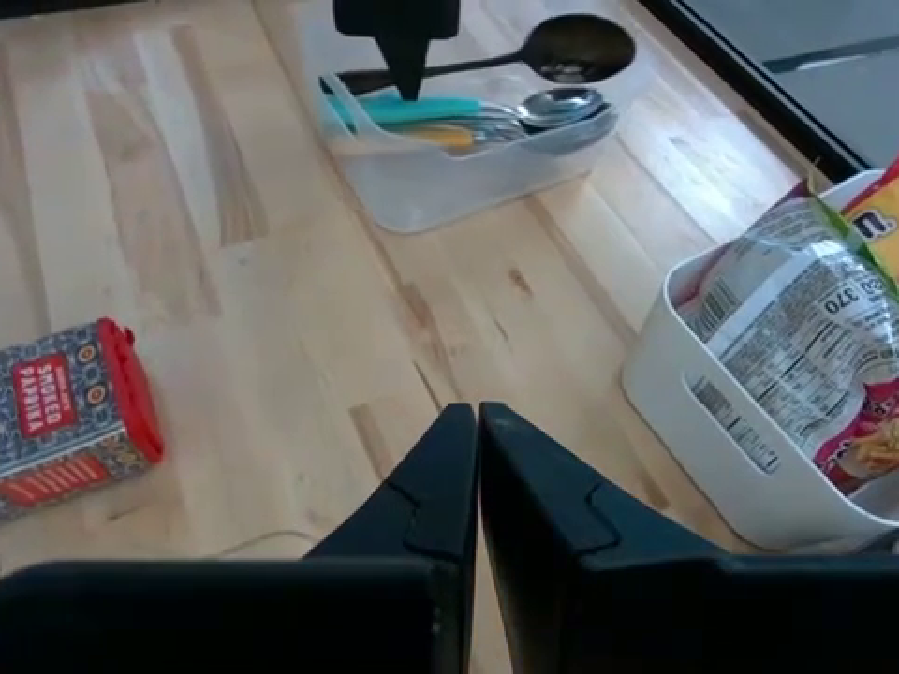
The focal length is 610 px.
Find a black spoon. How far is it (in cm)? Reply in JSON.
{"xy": [583, 45], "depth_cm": 40.5}
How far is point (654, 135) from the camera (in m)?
0.47
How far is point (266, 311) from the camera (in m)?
0.35
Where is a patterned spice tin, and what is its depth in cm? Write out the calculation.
Location: (29, 422)
Edge pixels: (9, 349), (57, 503)
Apparent span = sqrt((57 - 9)**2 + (503 - 349)**2) = 161 px
Physical span ~ 7.2 cm
Depth = focal length * physical span / apparent span = 610 * 7.2 / 161 = 27.3 cm
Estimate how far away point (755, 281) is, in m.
0.26
